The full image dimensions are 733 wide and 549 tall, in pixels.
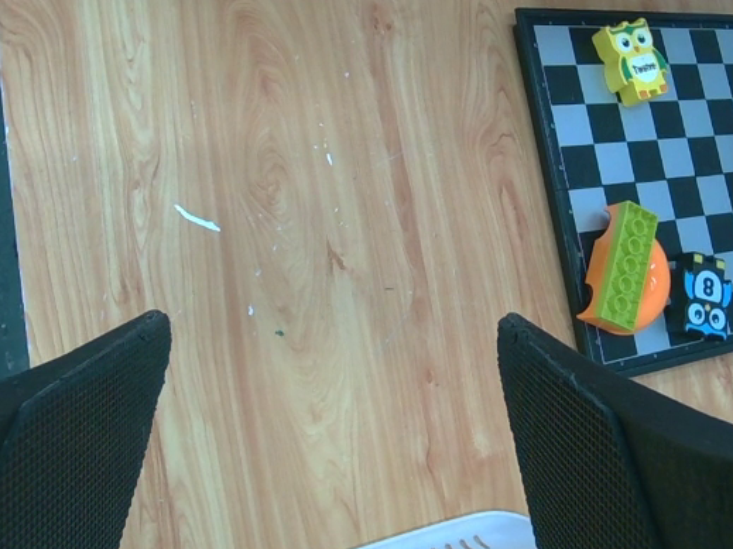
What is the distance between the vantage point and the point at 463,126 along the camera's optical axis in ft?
1.612

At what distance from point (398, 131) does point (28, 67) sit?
0.855 feet

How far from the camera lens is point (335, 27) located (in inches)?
18.18

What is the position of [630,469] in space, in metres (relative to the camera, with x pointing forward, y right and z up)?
(0.079, 0.034, -0.025)

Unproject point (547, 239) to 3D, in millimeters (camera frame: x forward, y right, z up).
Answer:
(506, 150, 30)

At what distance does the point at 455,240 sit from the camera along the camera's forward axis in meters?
0.476

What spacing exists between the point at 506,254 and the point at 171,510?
305 mm

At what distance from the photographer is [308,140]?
0.443 m

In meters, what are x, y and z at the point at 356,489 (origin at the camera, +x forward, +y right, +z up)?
(0.425, -0.007, -0.148)

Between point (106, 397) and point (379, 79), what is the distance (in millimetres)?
402

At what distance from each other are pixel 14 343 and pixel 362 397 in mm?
226

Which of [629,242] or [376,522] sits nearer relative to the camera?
[376,522]

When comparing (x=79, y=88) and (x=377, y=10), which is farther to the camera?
(x=377, y=10)

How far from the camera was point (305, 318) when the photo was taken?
1.399 ft

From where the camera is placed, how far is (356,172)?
45.4cm

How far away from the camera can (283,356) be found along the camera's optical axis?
418 millimetres

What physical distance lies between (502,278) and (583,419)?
1.309 feet

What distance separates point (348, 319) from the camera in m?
0.438

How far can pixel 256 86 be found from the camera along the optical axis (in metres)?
0.434

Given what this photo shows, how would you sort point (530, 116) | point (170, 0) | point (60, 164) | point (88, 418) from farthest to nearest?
point (530, 116) → point (170, 0) → point (60, 164) → point (88, 418)

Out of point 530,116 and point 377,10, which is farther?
point 530,116

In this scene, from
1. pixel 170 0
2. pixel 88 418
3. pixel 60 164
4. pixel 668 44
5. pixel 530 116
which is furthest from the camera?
pixel 668 44

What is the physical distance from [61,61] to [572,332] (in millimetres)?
431
